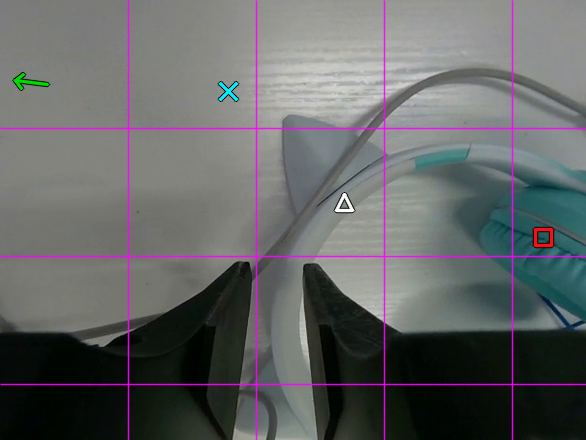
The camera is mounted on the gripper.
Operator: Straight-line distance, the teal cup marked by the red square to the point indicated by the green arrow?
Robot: 234 mm
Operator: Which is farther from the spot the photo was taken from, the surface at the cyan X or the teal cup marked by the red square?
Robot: the surface at the cyan X
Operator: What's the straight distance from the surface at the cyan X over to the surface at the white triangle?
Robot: 75 mm
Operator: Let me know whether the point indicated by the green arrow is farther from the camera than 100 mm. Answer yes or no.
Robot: yes
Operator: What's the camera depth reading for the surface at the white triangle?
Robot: 179 mm
